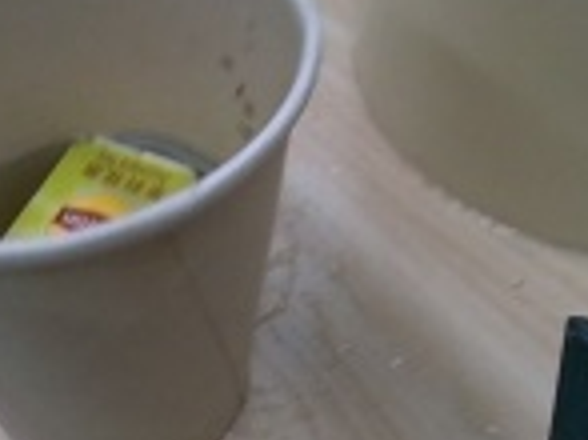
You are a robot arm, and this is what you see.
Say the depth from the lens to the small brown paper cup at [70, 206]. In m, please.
0.156 metres
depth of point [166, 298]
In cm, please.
11.0 centimetres
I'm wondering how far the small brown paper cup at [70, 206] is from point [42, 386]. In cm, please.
4.4 centimetres
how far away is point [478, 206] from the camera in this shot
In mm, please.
205 millimetres
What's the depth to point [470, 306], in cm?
19.0 centimetres
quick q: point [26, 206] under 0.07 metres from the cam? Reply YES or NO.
NO
